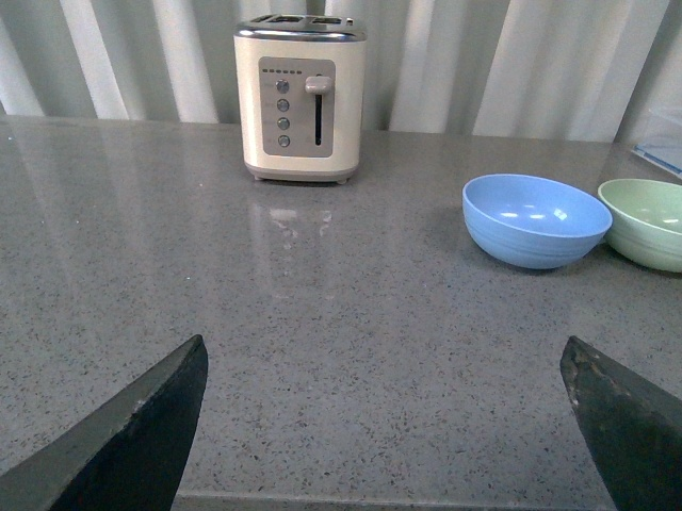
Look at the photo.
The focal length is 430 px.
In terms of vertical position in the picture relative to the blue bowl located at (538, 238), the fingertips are further down.
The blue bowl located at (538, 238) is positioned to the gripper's right.
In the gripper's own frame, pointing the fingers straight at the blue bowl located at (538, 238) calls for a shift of 155mm right and 89mm down.
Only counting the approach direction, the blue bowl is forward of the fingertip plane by 235mm.
